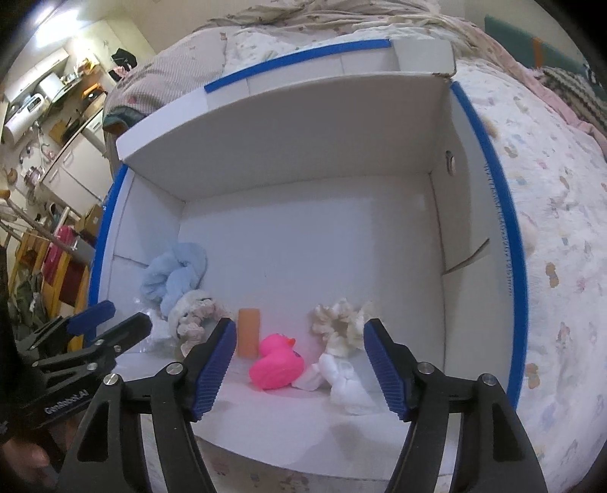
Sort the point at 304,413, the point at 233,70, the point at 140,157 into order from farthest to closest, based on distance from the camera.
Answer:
the point at 233,70 → the point at 140,157 → the point at 304,413

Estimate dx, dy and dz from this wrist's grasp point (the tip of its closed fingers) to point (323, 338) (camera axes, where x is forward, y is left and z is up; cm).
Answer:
(6.2, -1.7, -2.8)

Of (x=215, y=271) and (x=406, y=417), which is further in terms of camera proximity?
(x=215, y=271)

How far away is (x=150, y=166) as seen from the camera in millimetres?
211

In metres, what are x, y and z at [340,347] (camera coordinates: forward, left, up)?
(0.182, -0.032, -0.069)

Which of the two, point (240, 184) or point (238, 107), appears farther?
point (240, 184)

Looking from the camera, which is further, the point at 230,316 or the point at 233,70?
the point at 233,70

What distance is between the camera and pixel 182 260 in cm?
23.9

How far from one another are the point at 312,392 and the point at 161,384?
6.05 inches

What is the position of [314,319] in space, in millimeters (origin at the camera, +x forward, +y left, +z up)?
(206, -12, -50)

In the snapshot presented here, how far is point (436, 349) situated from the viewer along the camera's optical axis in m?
0.169

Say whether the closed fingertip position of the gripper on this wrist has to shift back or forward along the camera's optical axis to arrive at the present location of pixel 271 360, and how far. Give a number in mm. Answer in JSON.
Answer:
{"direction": "forward", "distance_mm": 48}

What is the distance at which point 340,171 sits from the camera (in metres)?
0.228

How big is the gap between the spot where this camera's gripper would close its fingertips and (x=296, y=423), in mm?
68

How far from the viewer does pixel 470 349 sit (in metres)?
0.116

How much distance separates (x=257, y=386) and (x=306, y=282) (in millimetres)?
110

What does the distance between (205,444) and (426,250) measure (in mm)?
222

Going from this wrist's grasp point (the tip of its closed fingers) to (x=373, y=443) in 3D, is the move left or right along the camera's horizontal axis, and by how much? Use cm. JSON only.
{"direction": "right", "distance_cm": 3.8}

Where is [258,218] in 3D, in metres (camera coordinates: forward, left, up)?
(0.255, 0.049, 0.050)

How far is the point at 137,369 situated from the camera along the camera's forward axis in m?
0.172

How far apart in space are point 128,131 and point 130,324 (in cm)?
24.0

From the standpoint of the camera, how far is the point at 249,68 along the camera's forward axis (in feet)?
0.954

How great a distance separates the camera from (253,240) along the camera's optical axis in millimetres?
250

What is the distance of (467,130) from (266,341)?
0.728 feet

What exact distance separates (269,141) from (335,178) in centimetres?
8.3

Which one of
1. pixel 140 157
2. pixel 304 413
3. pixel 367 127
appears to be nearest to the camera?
pixel 304 413

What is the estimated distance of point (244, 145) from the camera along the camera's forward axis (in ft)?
0.640
